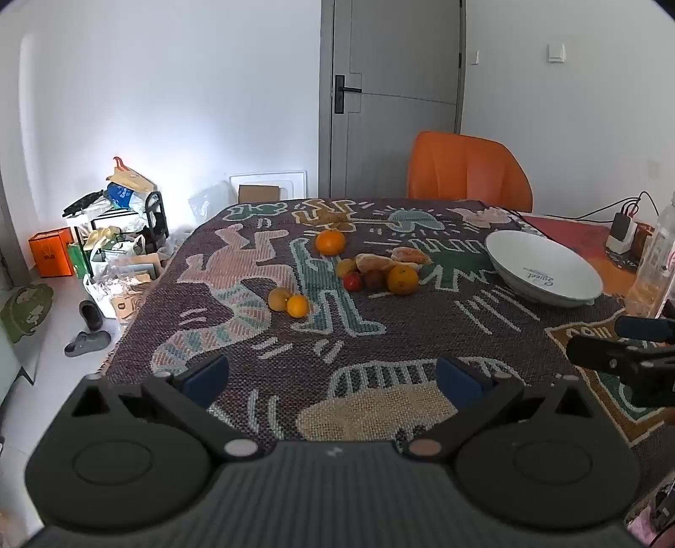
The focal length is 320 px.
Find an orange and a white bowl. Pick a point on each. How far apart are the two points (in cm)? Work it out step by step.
Orange: at (331, 242), depth ≈ 44.5 cm
White bowl: at (540, 269), depth ≈ 43.3 cm
Gap in the image plane ≈ 34.1 cm
Depth gap = 44.5 - 43.3 = 1.2 cm
Distance = √(gap in the image plane² + depth gap²) = √(34.1² + 1.2²) = 34.1 cm
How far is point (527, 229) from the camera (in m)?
0.552
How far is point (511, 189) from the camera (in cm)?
91.3
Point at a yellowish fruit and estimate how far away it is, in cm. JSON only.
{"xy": [296, 305], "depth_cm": 32.9}
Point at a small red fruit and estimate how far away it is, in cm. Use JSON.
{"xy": [352, 282], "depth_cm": 37.6}
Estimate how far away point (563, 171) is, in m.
0.956
